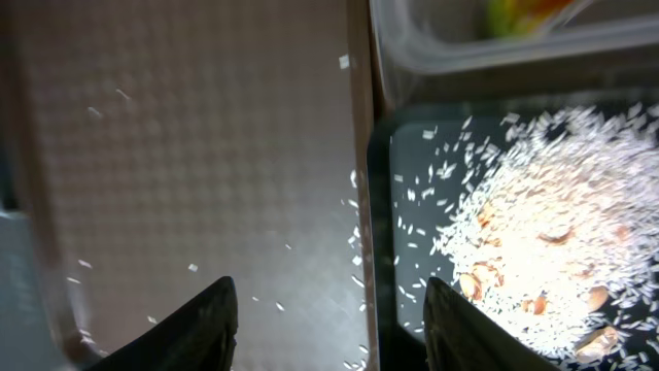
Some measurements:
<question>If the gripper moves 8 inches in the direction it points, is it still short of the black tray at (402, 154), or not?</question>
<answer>No.</answer>
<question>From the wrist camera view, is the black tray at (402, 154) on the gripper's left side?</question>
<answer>No.</answer>
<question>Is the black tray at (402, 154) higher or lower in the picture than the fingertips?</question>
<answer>Higher.</answer>
